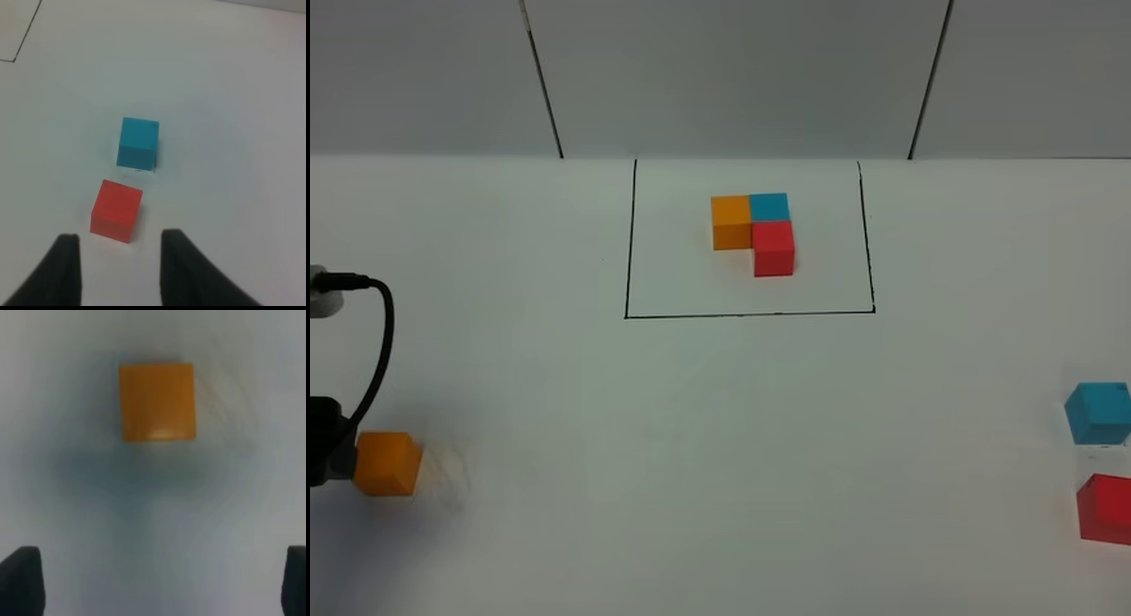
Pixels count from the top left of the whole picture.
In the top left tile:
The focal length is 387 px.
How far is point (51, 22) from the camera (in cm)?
59.3
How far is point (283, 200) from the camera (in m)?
0.429
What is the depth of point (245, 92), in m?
0.533
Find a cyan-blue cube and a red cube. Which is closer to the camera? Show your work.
Cyan-blue cube: at (137, 143), depth ≈ 41.0 cm
Red cube: at (116, 210), depth ≈ 36.3 cm
Depths: 36.3 < 41.0
Answer: red cube
